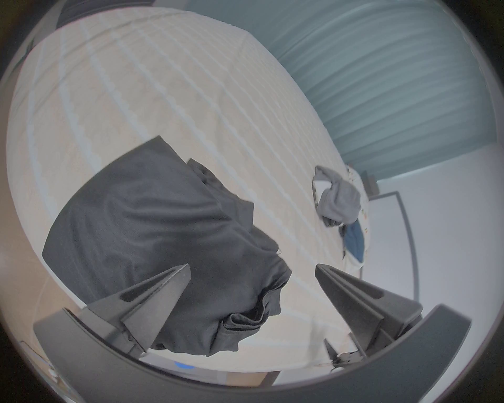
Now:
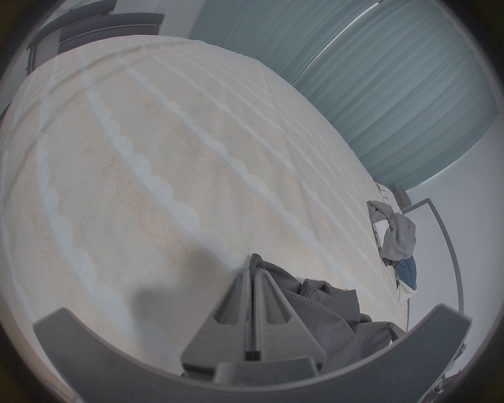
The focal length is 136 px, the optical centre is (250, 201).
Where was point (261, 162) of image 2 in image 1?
[189, 99]
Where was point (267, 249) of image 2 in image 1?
[171, 139]
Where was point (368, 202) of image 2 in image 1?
[316, 166]
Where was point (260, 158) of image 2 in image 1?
[189, 97]
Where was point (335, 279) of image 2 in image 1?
[233, 186]
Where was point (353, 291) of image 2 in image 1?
[251, 204]
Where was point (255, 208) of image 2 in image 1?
[171, 120]
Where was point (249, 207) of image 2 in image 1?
[167, 119]
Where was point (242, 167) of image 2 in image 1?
[173, 100]
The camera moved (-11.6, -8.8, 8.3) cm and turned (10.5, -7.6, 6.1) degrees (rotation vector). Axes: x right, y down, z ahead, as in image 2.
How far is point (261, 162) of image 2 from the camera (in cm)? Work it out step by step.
Match in image 1: (189, 99)
Lens distortion: too large to triangulate
Depth ≈ 16.7 cm
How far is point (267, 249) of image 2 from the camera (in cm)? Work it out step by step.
Match in image 1: (171, 139)
Lens distortion: too large to triangulate
Depth ≈ 11.9 cm
